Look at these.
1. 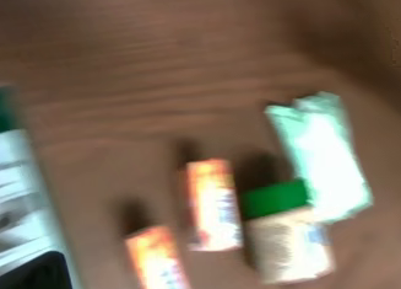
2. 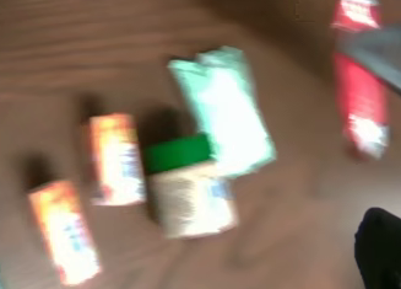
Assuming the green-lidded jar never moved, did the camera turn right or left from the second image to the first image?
left
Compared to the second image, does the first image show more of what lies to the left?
yes
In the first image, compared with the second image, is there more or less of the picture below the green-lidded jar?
less
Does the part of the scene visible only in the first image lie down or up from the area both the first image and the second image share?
up
